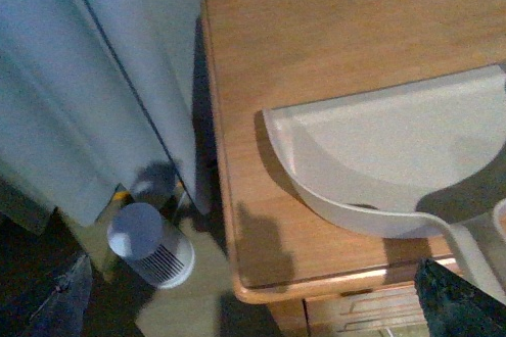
The TCP must translate sideways to align with the handle, by 0.157 m to the right.
Counting only the direction the gripper points, the dustpan at (x=431, y=157) is ahead of the jaw tips by 0.240 m.
With respect to the fingers, the dustpan at (x=431, y=157) is located on the right.
The forward offset of the handle from the gripper's fingertips along the gripper's pointing direction is 0.113 m.
